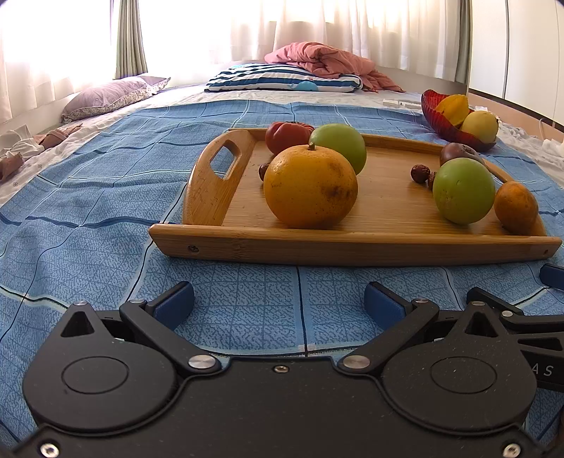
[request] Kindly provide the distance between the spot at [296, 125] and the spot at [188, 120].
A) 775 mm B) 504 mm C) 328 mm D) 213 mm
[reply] C
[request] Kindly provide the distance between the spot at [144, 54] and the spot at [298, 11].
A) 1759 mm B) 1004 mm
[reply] B
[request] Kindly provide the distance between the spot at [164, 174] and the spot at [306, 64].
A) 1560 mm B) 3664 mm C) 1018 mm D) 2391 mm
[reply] C
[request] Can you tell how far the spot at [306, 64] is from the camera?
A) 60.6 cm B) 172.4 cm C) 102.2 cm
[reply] C
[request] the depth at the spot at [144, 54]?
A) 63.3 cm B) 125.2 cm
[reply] B
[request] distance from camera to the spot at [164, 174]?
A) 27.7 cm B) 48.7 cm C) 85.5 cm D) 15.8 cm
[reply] A
